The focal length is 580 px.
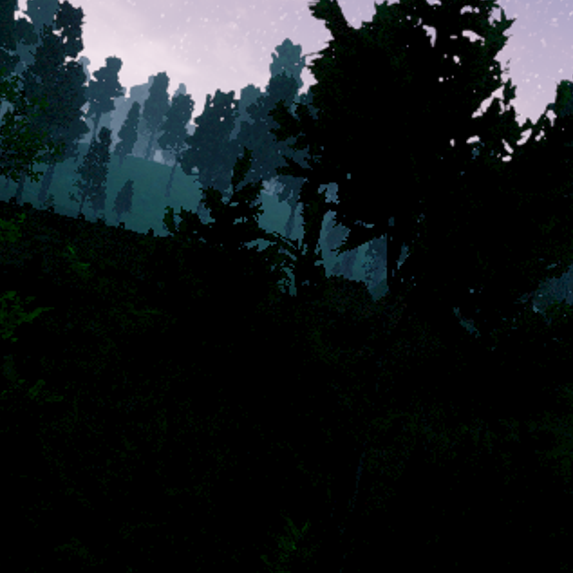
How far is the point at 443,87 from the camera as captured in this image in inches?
97.0

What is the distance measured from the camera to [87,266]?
8.78ft

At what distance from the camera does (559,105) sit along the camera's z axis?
222cm

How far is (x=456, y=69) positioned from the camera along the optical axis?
7.85ft
